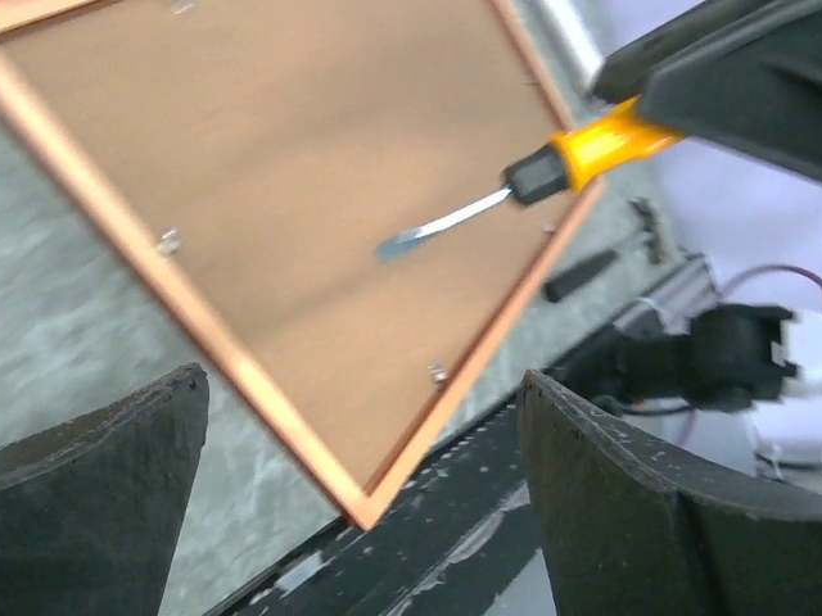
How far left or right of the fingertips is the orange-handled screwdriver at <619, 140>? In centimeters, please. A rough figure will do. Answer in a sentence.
The left-right offset of the orange-handled screwdriver at <619, 140> with respect to the end effector is 7 cm right.
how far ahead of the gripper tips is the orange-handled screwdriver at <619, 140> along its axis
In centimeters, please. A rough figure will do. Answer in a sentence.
Along the gripper's pointing direction, the orange-handled screwdriver at <619, 140> lies ahead of the fingertips by 5 cm.
